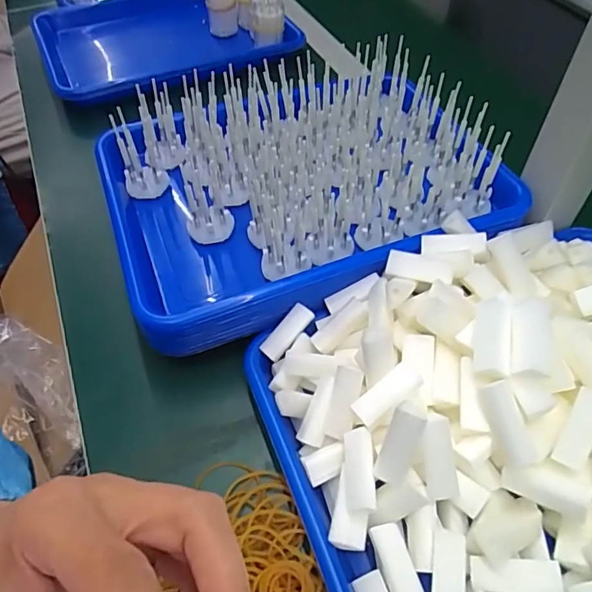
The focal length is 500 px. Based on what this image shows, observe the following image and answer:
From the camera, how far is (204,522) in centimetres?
16.2

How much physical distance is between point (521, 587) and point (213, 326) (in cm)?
24.0

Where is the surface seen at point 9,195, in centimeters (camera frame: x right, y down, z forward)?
(-59.3, -20.9, 102.2)

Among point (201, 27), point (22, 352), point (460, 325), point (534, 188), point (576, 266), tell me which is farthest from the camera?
point (201, 27)

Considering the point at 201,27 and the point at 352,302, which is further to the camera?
the point at 201,27

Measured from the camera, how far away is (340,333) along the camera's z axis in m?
0.357

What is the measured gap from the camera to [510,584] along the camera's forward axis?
0.270 m

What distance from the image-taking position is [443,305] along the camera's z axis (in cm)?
31.7

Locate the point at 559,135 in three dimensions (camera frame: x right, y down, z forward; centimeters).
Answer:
(19.9, -12.1, 37.9)

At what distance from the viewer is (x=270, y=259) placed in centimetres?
38.4

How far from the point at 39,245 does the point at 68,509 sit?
632 millimetres

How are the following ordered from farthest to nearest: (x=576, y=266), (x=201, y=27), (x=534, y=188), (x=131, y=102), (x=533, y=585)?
1. (x=201, y=27)
2. (x=131, y=102)
3. (x=534, y=188)
4. (x=576, y=266)
5. (x=533, y=585)

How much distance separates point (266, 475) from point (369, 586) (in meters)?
0.093

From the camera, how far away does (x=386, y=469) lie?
0.286 m

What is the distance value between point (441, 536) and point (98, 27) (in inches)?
31.43

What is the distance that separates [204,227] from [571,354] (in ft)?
0.919

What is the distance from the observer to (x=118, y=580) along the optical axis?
14.0 cm

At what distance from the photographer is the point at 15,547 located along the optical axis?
15.7cm

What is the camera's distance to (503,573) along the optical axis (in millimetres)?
274

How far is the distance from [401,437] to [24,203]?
103.7 centimetres

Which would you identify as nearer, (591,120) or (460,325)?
(460,325)

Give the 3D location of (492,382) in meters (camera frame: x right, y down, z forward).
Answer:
(0.115, 0.050, 0.295)

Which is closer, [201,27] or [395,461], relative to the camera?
[395,461]
